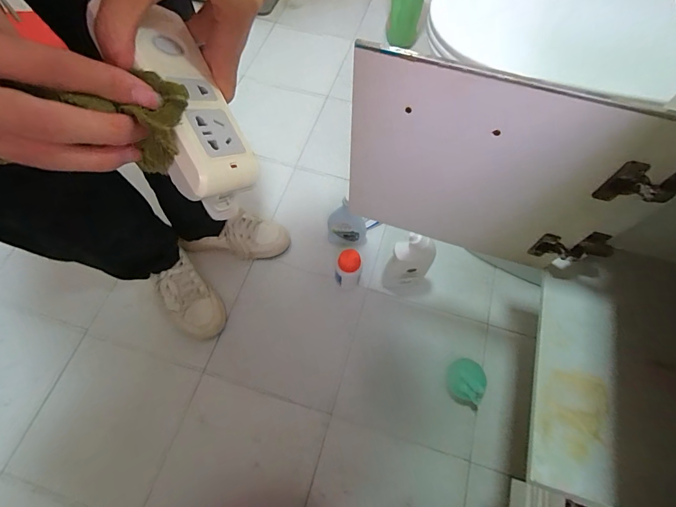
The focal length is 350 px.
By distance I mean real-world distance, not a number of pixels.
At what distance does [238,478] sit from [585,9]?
1.485 metres

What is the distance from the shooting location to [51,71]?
18.1 cm

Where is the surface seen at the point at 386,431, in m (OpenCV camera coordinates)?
(0.106, 0.392, 0.784)

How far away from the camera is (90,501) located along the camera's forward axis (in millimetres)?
729

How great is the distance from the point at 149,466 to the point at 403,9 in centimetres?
149.0

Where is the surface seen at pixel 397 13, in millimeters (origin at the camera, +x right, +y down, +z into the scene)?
(205, -827, 1224)

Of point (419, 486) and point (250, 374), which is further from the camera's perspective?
point (250, 374)

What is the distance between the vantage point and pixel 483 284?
0.933 meters

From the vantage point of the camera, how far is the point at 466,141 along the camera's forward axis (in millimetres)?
543

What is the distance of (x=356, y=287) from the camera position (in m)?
0.929

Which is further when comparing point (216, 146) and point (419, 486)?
point (419, 486)

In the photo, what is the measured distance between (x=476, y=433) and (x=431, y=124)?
25.71 inches

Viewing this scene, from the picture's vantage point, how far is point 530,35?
1.160 m

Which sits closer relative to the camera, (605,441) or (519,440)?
(605,441)

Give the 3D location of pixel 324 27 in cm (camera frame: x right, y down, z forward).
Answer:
(-5.5, -93.9, 147.5)

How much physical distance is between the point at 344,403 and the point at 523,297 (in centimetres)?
51.4

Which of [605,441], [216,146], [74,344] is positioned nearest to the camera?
[216,146]

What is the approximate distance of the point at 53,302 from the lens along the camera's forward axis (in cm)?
88.2

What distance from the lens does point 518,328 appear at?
0.871m

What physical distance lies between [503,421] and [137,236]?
34.55 inches

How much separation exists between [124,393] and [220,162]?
0.820 meters

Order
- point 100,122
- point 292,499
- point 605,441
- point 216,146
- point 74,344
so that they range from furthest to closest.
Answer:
point 74,344 → point 292,499 → point 605,441 → point 216,146 → point 100,122

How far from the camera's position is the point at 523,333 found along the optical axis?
2.829 feet
